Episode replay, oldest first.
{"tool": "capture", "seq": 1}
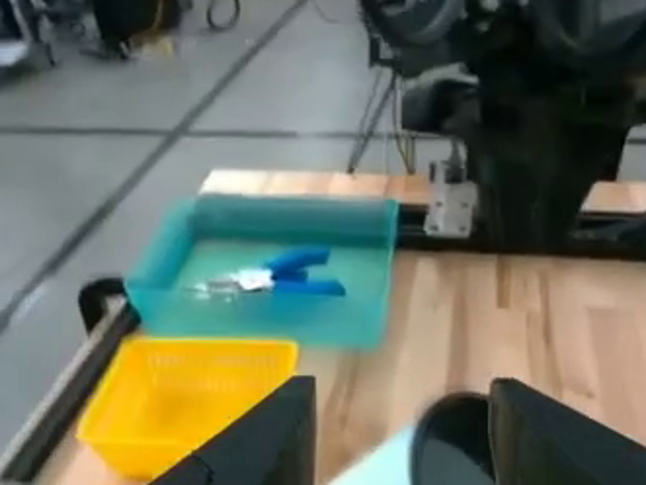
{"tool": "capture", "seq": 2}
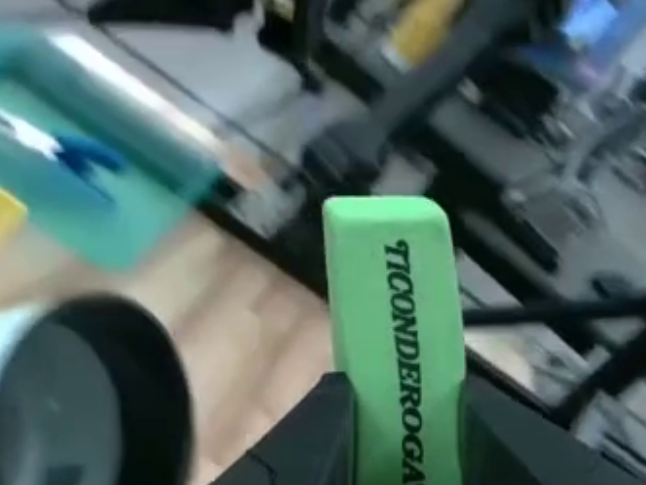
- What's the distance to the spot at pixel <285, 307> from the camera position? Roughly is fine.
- 2 feet
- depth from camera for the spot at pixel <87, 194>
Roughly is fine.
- 2 feet
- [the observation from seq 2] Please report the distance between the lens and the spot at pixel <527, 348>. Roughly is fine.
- 3 feet
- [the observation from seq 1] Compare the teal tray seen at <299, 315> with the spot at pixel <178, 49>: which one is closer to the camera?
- the teal tray seen at <299, 315>
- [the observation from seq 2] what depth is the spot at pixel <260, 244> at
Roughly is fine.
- 2 feet
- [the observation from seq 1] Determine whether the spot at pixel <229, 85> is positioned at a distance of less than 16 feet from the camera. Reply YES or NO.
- YES
